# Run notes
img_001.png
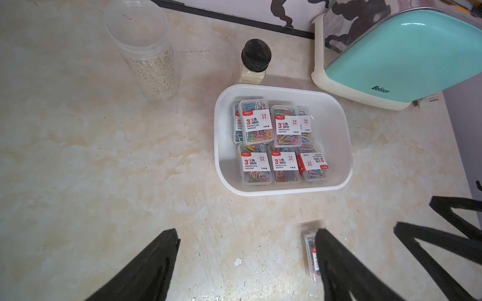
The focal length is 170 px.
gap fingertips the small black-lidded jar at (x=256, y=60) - 22 cm
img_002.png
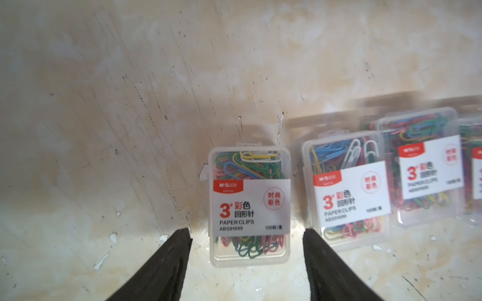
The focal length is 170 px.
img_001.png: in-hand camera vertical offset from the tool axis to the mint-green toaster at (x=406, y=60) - up by 8 cm
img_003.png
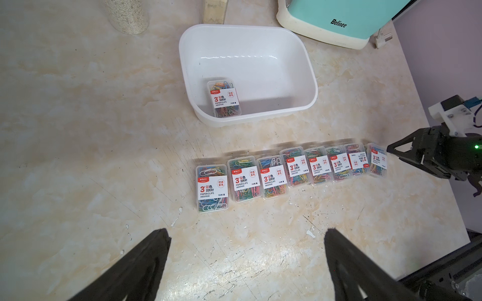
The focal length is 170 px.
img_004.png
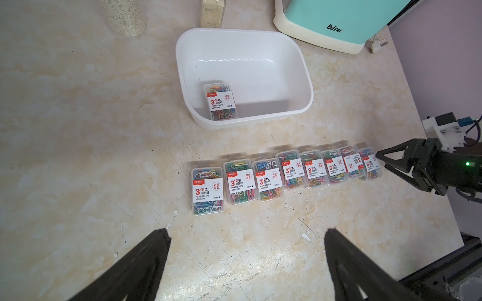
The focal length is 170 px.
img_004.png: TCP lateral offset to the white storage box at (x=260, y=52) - right by 4 cm
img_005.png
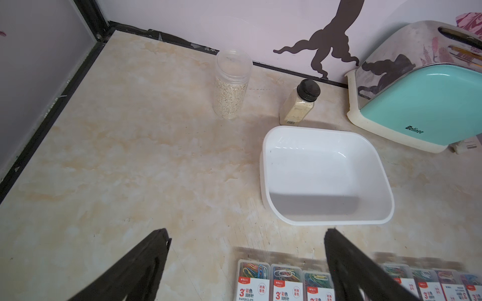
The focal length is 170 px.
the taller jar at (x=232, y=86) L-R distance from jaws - left by 2 cm
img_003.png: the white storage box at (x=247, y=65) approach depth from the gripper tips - 33 cm
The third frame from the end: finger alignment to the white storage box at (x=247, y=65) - right by 1 cm, up by 7 cm
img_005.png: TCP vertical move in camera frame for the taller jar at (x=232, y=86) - up
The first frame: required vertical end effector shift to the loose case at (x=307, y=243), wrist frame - down by 18 cm
